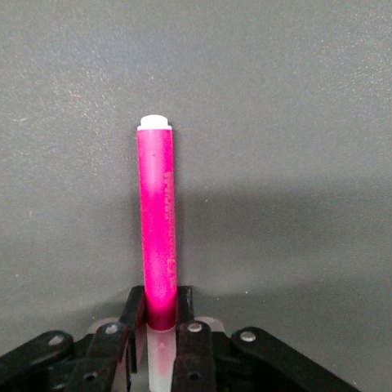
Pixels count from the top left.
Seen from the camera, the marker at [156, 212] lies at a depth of 134 millimetres.
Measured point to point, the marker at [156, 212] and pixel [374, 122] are 110 millimetres apart.
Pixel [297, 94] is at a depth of 147 millimetres.
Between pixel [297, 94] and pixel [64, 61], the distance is 106 millimetres.
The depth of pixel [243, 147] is 149 millimetres.
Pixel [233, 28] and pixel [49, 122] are 93 millimetres apart.
